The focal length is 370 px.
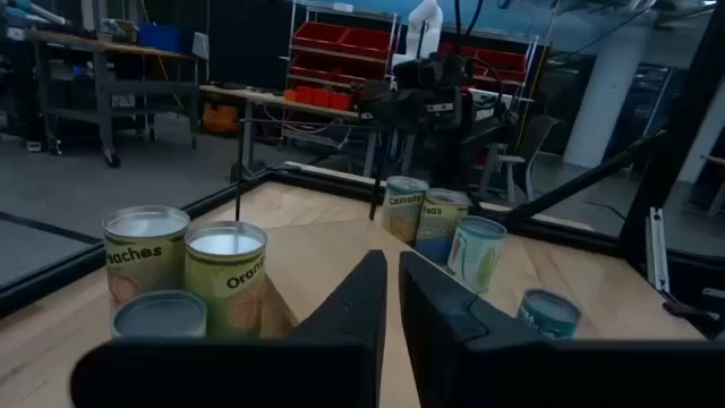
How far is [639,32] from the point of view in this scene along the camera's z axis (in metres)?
4.308

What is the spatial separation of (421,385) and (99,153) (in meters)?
4.463

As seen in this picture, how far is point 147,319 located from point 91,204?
2883mm

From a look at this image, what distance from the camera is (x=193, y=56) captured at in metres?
3.867

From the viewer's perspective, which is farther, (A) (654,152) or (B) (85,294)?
(A) (654,152)

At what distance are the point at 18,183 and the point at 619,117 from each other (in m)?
6.118

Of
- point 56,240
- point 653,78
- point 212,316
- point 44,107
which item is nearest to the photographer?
point 212,316

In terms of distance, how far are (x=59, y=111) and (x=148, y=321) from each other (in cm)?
414.6

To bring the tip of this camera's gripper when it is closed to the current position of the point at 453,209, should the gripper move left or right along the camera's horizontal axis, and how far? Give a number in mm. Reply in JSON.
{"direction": "right", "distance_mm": 114}

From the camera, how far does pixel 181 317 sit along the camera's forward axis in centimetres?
27.8

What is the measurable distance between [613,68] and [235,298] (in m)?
5.448

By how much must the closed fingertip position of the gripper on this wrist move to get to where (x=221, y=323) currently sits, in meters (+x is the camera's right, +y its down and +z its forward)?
(-0.129, 0.076, 0.192)

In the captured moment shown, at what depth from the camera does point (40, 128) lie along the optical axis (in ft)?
11.318

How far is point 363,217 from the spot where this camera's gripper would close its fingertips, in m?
0.579

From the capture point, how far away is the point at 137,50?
10.744 ft

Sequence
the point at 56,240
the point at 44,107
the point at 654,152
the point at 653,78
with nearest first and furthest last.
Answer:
the point at 654,152 < the point at 56,240 < the point at 44,107 < the point at 653,78

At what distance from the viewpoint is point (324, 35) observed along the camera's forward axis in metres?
4.173

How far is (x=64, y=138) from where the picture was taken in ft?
11.536

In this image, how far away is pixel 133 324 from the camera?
264mm

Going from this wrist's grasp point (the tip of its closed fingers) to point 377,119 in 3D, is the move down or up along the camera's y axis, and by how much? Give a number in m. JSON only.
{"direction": "up", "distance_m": 0.150}

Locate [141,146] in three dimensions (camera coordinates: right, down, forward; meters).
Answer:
(-2.506, -0.685, 4.071)

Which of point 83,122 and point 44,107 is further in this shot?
point 83,122

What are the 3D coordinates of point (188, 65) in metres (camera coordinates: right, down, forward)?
(-1.914, -1.549, 3.949)

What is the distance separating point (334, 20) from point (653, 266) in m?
4.376

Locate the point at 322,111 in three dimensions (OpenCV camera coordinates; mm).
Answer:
(-368, -827, 3149)

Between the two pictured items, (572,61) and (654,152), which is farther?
(572,61)

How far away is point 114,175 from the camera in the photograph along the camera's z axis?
3.165 m
